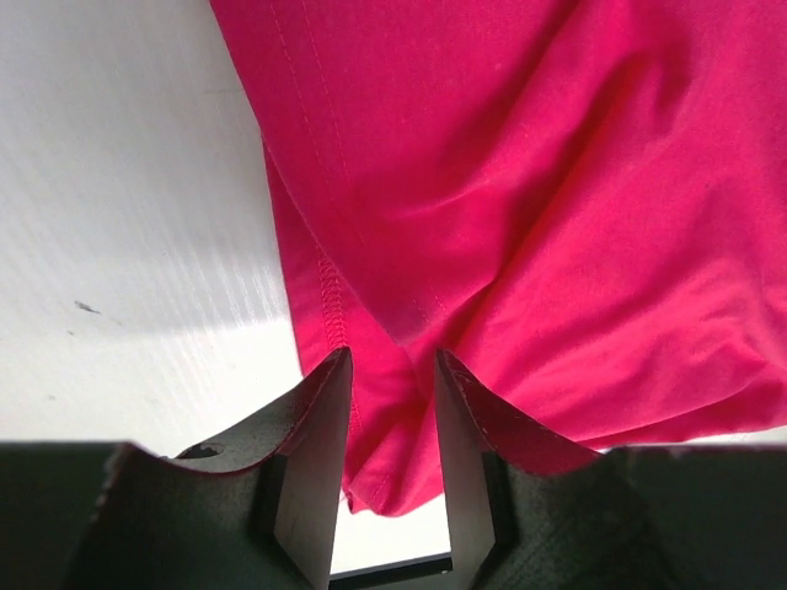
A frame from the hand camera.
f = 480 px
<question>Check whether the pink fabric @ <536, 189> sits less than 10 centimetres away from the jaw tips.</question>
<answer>Yes.</answer>
